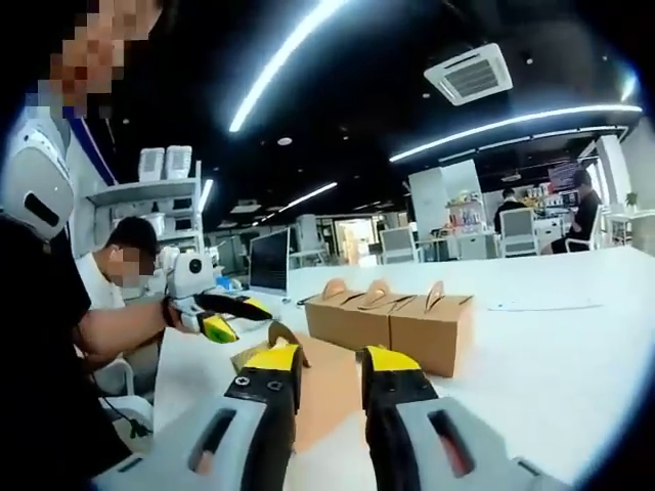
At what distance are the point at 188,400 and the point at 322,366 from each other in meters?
0.226

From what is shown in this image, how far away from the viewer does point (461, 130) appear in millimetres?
2814

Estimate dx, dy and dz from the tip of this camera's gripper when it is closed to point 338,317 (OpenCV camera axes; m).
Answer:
(0.001, 0.060, 0.213)

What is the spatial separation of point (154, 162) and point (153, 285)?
51.81 inches

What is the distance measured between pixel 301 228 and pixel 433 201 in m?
3.246

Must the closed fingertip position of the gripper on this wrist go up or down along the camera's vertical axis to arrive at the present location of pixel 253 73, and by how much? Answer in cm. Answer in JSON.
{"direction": "up", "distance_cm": 174.7}

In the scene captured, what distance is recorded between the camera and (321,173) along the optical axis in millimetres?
4518

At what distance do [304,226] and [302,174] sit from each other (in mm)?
1377

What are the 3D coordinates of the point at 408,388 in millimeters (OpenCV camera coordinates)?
(30, 55, 67)

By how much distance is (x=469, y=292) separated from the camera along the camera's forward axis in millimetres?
490

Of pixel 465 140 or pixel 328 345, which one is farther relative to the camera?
pixel 465 140

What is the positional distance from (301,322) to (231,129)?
265.8 cm

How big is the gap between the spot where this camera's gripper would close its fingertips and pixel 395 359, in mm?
44

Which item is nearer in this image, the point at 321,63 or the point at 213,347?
the point at 213,347

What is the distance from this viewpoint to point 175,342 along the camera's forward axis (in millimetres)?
405

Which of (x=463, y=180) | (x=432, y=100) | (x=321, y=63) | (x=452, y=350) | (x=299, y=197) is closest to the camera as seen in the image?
(x=452, y=350)

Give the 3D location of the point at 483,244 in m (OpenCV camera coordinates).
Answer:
(2.091, -0.027, 2.430)

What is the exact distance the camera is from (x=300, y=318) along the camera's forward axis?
1.808 feet

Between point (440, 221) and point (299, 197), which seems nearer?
point (440, 221)

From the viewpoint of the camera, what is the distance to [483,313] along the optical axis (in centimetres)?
34.3

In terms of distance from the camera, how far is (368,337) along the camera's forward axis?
0.297 m

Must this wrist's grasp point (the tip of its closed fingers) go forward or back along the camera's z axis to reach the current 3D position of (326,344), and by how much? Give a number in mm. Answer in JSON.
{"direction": "forward", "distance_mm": 88}

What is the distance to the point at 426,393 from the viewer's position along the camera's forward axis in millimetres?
61

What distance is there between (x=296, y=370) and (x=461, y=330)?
208 millimetres

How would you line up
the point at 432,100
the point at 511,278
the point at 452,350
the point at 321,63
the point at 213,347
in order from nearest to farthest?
the point at 452,350 < the point at 213,347 < the point at 511,278 < the point at 321,63 < the point at 432,100

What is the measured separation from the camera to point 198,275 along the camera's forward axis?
27.5 centimetres

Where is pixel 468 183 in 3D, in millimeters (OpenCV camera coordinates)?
(2505, -1156, 3249)
